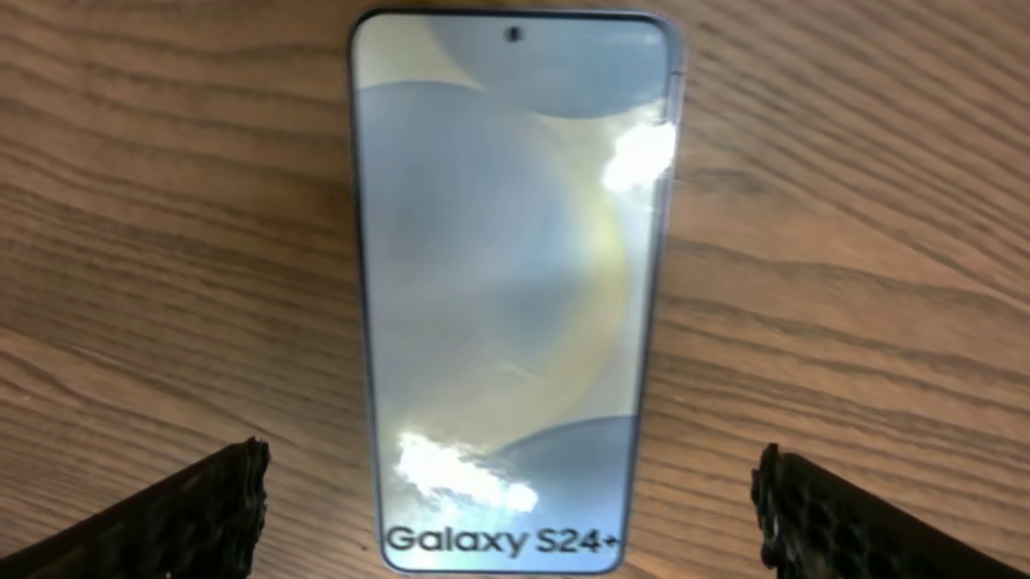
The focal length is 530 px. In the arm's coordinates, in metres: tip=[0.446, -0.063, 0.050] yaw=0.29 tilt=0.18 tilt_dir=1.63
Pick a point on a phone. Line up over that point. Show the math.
Phone: pixel (507, 274)
Going straight down, the gripper lands at: (505, 370)
Offset right in the picture ≈ 0.000 m
Offset up in the picture ≈ 0.026 m
Picture right, in the arm's axes = (cos(yaw), sin(yaw)) = (cos(0.29), sin(0.29)) = (0.958, 0.286)
Picture up, in the arm's axes = (-sin(yaw), cos(yaw)) = (-0.286, 0.958)
Move = offset right × picture right + offset up × picture up = 0.000 × (0.958, 0.286) + 0.026 × (-0.286, 0.958) = (-0.007, 0.025) m
Goal = tip + move = (0.446, -0.063) + (-0.007, 0.025) = (0.439, -0.038) m
Length of the move = √((-0.007)² + 0.025²) = 0.026 m
Lined up to begin with (within 0.02 m)? 0.026 ≥ 0.02, so no
